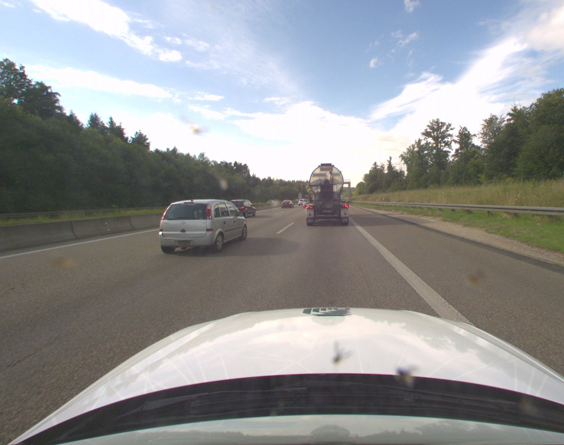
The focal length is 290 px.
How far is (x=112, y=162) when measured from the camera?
1796 inches

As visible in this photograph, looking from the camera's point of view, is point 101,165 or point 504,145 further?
point 504,145

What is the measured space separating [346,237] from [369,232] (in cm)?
195

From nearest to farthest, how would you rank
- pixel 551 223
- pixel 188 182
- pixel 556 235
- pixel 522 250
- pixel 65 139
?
pixel 522 250, pixel 556 235, pixel 551 223, pixel 65 139, pixel 188 182

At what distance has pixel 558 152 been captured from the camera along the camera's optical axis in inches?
1525

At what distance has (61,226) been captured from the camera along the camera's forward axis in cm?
1311

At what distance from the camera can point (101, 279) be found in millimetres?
6812

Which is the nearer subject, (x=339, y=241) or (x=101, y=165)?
(x=339, y=241)

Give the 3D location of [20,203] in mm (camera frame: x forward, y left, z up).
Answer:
(34241, 26618, 2215)

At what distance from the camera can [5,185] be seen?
33.0 metres

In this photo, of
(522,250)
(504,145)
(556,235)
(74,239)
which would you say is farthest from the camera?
(504,145)

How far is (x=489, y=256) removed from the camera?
6.68 meters

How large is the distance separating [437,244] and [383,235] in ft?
9.24

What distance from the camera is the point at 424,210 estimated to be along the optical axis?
21470 millimetres

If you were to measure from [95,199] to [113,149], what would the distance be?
8158mm

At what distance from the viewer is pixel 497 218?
485 inches

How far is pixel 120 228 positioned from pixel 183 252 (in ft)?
33.1

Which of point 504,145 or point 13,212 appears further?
point 504,145

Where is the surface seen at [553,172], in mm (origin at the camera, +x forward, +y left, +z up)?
(37310, -40602, 7288)

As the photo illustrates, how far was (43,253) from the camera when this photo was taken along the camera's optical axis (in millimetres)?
10123

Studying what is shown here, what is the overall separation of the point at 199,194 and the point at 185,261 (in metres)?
69.0

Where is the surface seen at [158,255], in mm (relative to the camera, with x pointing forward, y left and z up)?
(8100, 3076, -818)

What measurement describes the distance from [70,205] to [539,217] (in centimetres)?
4713
